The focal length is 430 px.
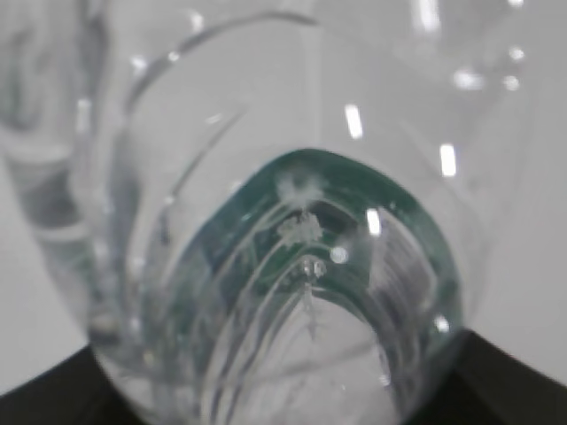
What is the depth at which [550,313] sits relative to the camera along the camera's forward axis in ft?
0.744

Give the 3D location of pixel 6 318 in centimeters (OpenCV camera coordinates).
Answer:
(-20.9, 9.2, 32.9)

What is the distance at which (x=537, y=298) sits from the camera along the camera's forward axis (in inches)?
9.01

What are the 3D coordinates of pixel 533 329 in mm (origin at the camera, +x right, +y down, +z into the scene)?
(127, 68, 225)

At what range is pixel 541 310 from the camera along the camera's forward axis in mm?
227

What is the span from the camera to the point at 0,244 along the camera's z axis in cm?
33.2

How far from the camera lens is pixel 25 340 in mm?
327

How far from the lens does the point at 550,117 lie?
251 mm

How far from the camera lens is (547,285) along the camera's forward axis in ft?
0.756

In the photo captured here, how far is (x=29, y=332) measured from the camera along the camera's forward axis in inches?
12.89

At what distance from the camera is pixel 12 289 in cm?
33.0

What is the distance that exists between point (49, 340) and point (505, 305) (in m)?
0.311

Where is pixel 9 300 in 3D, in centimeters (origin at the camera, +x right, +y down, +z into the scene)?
(-20.8, 7.9, 33.0)
